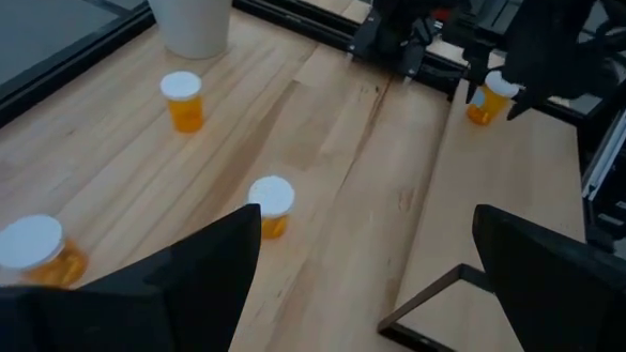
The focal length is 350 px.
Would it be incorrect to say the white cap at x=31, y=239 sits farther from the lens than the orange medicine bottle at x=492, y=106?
Yes
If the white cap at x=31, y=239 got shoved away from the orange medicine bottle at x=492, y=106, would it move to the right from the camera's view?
No
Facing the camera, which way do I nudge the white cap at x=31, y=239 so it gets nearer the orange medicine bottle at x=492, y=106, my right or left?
Left
